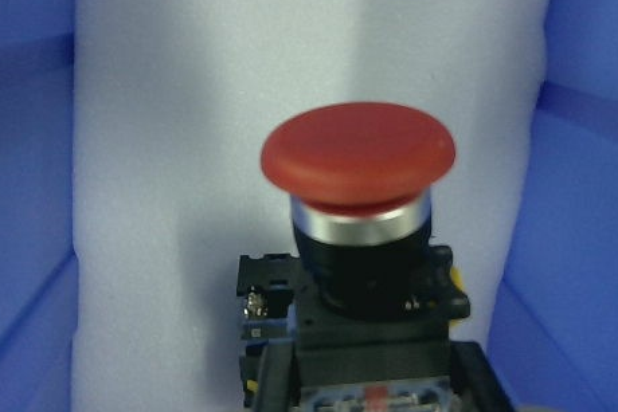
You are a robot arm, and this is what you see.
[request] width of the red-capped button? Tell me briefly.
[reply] Best guess: 45 mm.
